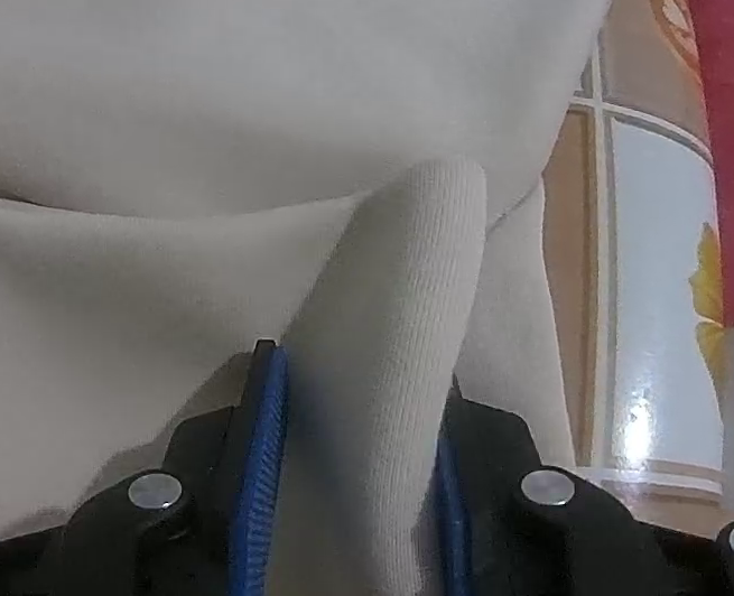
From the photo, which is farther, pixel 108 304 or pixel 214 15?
pixel 214 15

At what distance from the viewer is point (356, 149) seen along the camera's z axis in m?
0.135

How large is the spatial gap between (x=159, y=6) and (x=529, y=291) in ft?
0.336

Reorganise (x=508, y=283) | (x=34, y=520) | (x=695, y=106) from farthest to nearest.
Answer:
(x=695, y=106) → (x=508, y=283) → (x=34, y=520)

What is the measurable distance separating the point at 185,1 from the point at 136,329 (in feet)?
0.249

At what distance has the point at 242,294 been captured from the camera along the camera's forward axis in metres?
0.125

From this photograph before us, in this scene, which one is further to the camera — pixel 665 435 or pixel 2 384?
pixel 665 435

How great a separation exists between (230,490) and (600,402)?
0.089m

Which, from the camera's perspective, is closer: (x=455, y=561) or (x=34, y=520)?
(x=455, y=561)

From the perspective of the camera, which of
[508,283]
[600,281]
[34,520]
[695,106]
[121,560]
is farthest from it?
[695,106]

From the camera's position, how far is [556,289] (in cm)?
15.1

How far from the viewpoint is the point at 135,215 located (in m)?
0.126

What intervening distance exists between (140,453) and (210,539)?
52 mm

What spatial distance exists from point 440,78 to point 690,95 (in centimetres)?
9.3

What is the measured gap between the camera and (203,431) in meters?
0.098

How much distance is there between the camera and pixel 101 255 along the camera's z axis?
121mm

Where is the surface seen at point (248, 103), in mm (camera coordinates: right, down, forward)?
(-24, -38, 132)

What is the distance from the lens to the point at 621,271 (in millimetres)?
156

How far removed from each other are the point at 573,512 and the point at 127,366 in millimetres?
84

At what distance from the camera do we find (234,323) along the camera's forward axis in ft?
0.407

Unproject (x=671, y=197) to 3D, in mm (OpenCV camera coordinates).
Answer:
(81, -24, 168)

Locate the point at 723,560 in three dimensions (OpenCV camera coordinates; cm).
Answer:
(4.2, 3.2, 7.0)

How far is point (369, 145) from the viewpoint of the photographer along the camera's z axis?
0.446 feet
